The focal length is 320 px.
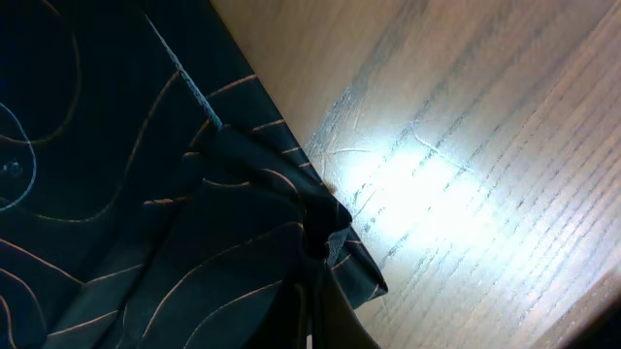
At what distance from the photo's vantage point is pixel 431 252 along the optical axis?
0.126m

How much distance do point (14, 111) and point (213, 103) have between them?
56mm

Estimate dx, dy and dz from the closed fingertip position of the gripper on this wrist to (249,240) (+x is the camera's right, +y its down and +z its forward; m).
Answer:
(-0.020, -0.011, 0.017)

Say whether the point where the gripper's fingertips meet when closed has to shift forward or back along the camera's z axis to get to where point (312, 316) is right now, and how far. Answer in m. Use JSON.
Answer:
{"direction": "back", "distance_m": 0.029}

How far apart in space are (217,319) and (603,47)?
16.3 centimetres

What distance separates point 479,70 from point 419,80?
0.064 feet

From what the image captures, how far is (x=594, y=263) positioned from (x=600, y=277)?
0.035ft

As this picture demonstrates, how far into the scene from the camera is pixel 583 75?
0.103 metres

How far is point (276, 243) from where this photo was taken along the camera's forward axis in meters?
0.113

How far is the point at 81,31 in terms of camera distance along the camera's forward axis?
0.083 m

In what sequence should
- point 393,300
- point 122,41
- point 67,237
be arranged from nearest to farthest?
point 122,41 < point 67,237 < point 393,300

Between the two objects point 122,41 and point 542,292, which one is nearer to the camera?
point 122,41

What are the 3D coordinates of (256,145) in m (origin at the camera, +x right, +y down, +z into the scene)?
(-0.016, -0.009, 0.099)

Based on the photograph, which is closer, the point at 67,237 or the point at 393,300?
the point at 67,237

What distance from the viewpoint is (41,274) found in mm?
109

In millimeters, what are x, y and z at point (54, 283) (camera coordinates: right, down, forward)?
(-90, 39, 111)

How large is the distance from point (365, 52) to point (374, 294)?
0.093 metres

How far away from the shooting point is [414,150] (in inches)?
4.23

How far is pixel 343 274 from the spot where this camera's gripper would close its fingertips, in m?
0.029

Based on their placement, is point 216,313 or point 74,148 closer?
point 74,148

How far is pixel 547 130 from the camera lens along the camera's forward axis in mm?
109

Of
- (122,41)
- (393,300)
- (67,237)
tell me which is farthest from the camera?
(393,300)

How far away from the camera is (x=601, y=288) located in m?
0.144

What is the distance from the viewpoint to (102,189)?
10.0 cm

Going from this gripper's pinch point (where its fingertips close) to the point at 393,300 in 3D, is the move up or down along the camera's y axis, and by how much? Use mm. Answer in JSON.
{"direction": "down", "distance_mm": 19}

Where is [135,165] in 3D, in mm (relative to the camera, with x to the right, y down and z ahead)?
(-54, -2, 98)

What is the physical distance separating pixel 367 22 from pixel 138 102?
0.070 metres
